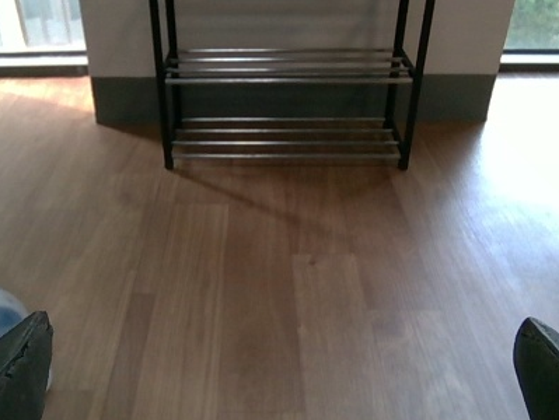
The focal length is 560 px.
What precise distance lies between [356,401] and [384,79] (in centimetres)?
74.9

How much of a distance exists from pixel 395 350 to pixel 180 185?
1.801ft

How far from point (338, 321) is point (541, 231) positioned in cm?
43.9

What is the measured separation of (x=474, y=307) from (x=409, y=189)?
1.104ft

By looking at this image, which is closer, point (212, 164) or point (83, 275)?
point (83, 275)

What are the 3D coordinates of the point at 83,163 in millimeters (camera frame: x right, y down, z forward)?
(-422, -101, 1173)

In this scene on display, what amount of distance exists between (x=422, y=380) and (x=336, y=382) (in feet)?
0.356

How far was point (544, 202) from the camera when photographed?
1.083 metres

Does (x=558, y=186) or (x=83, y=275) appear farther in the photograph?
(x=558, y=186)

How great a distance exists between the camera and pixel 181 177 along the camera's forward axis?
1131 mm

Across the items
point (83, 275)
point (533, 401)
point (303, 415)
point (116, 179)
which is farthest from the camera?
point (116, 179)

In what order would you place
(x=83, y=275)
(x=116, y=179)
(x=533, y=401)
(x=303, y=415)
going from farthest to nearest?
(x=116, y=179) → (x=83, y=275) → (x=303, y=415) → (x=533, y=401)

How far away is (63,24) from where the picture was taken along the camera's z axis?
1.573 metres

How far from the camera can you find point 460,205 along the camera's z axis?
1070mm

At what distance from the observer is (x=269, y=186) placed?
1.107 m

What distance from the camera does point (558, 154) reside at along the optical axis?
1.259 meters

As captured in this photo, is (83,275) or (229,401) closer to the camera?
(229,401)

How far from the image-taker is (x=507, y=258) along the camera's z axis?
36.67 inches

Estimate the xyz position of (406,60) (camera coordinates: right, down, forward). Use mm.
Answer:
(278, -328, 1245)

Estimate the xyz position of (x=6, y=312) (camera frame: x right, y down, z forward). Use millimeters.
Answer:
(-367, 139, 723)

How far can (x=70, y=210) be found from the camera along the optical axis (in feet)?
3.312

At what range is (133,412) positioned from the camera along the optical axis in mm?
662

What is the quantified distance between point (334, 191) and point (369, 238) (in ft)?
0.540
